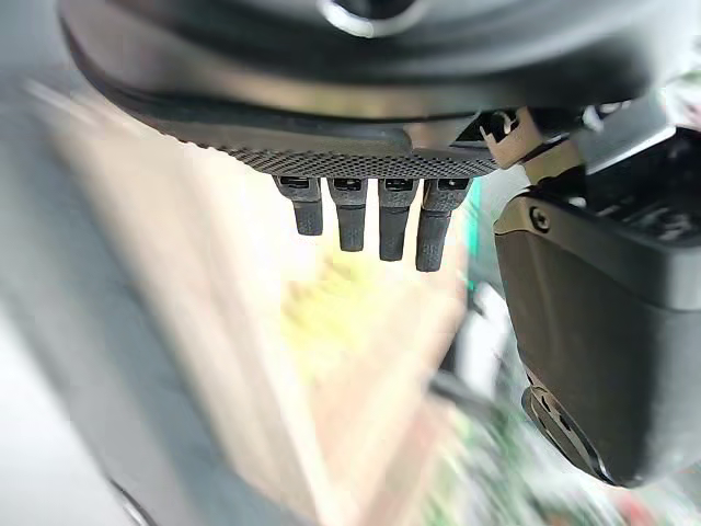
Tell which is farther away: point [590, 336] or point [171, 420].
point [171, 420]
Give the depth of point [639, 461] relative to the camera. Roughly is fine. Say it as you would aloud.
eight centimetres
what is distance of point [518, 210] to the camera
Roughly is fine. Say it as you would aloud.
eight centimetres
